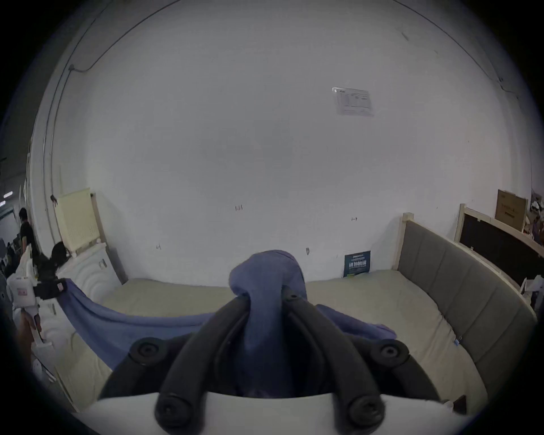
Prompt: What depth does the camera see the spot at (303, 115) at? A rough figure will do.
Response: 68 centimetres.

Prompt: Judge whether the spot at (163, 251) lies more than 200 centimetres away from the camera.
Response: No.

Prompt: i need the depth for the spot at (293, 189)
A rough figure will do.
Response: 78 centimetres.

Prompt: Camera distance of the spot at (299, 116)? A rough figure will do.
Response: 68 centimetres.

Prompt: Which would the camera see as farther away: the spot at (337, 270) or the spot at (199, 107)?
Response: The spot at (337, 270).

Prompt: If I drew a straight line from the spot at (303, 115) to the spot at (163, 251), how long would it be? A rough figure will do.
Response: 118 centimetres.

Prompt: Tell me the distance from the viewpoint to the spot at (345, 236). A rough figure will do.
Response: 84 centimetres.

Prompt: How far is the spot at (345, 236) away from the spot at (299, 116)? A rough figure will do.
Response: 68 centimetres.

